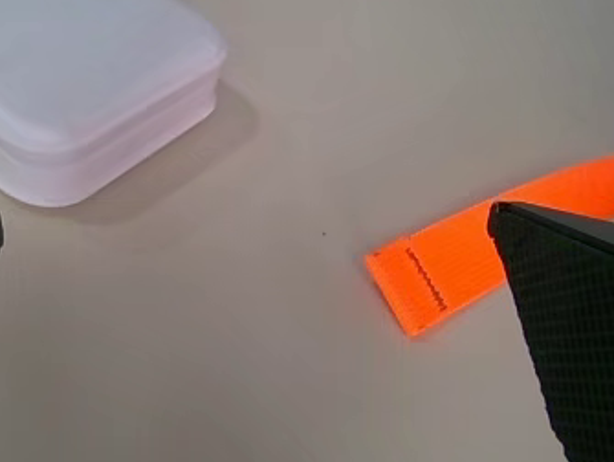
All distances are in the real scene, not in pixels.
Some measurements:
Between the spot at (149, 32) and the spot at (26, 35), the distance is 1.3 inches.
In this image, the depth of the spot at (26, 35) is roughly 7.0 inches.
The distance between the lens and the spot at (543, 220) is 3.8 inches.
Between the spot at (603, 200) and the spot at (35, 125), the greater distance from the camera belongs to the spot at (603, 200).
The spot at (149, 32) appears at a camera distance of 7.6 inches.
